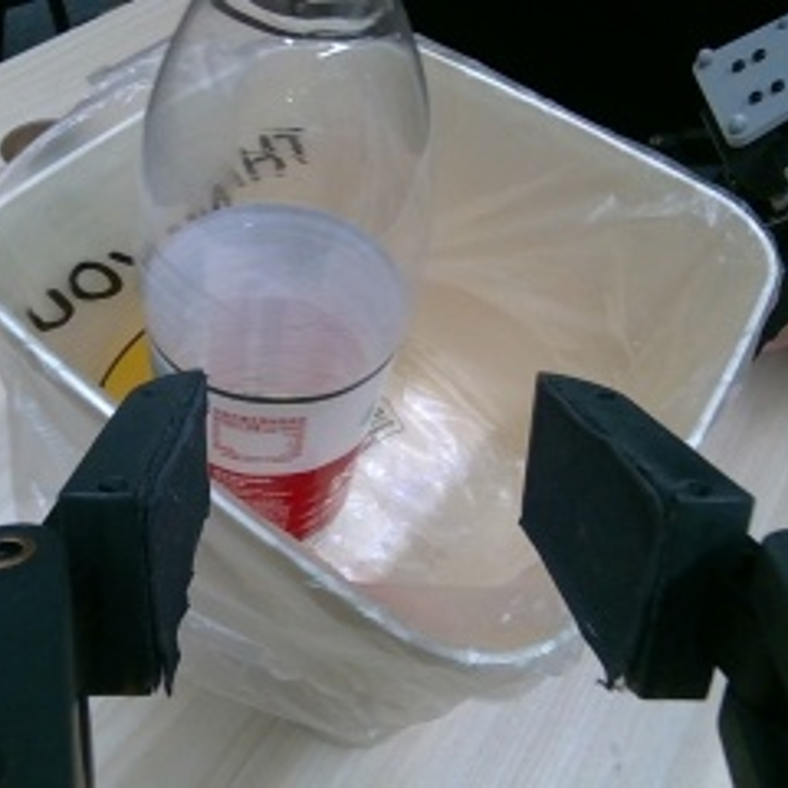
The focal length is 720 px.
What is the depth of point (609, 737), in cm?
24.8
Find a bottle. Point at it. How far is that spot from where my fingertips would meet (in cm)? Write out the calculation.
Where the fingertips would meet: at (369, 441), depth ≈ 11.4 cm
Bottle: at (287, 119), depth ≈ 11.6 cm
Forward = object depth − fingertip depth = 11.6 − 11.4 = 0.2 cm
Right of the fingertips ≈ -1.3 cm
Down from the fingertips ≈ -5.2 cm
Distance = √(forward² + right² + down²) = √(0.2² + (-1.3)² + (-5.2)²) = 5.4 cm
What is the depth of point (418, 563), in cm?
27.2
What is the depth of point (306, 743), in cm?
23.9
